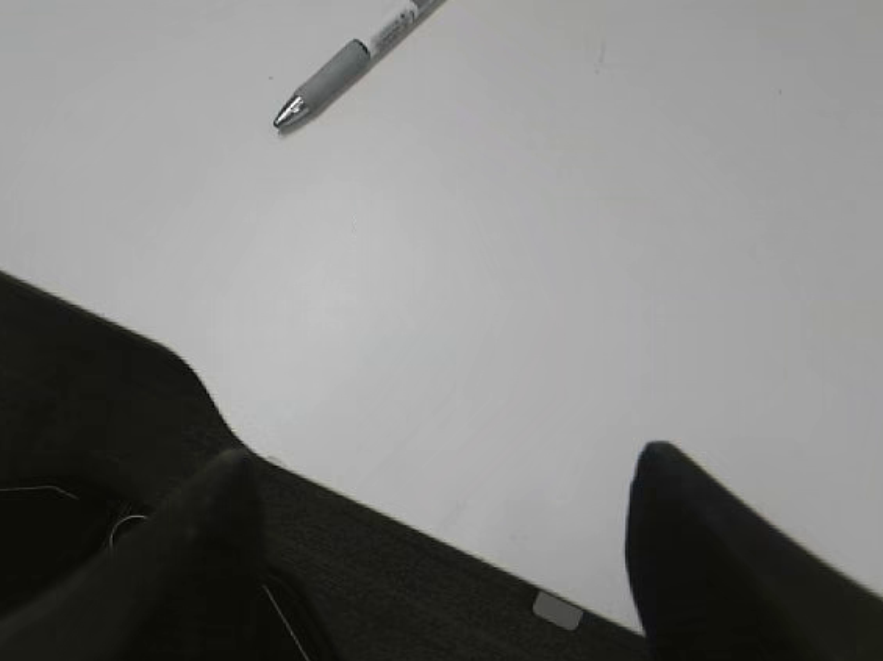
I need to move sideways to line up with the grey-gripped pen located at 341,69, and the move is 4 centimetres to the left.
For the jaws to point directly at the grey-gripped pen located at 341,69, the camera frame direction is up.
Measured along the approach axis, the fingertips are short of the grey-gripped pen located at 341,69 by 26 centimetres.
